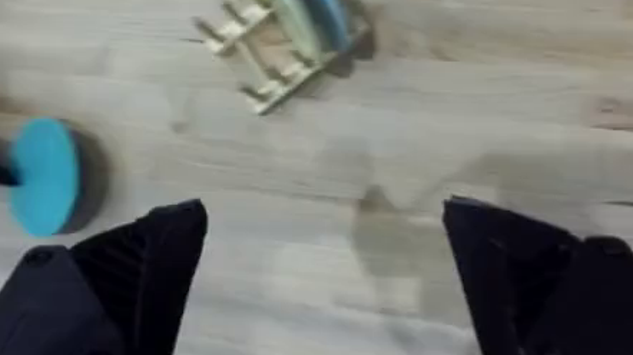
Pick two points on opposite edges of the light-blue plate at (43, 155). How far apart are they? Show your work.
True span: about 11.3 cm
Opposite edges: (45, 118), (45, 235)
Apparent span = 235 - 118 = 117 px
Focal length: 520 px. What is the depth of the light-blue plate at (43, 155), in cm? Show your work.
Distance = focal length * true span / apparent span = 520 * 11.3 / 117 = 50.2 cm
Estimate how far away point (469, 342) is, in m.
0.44
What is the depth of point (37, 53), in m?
0.53
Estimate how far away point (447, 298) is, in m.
0.45
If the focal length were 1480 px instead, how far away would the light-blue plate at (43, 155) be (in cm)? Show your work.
Distance = focal length * true span / apparent span = 1480 * 11.3 / 117 = 142.9 cm
